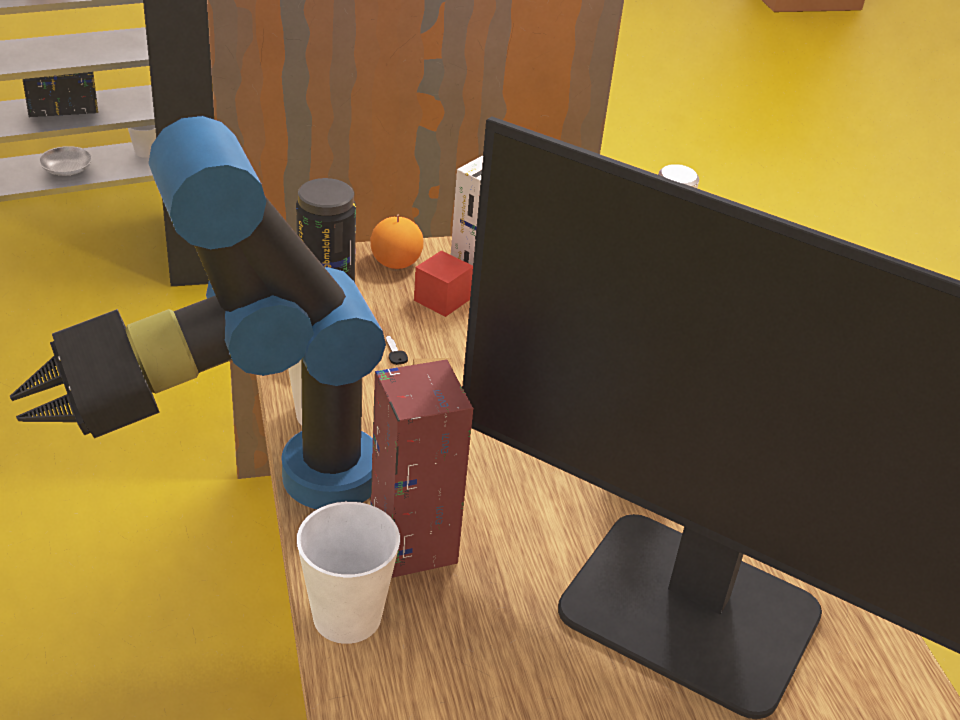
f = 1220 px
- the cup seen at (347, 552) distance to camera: 3.7 ft
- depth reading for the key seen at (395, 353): 4.7 ft
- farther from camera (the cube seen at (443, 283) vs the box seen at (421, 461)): The cube
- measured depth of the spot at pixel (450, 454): 3.6 ft
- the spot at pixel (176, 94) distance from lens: 7.9 ft
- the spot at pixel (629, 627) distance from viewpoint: 3.7 ft
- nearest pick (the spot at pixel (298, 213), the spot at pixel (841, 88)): The spot at pixel (298, 213)
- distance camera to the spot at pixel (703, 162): 10.9 ft
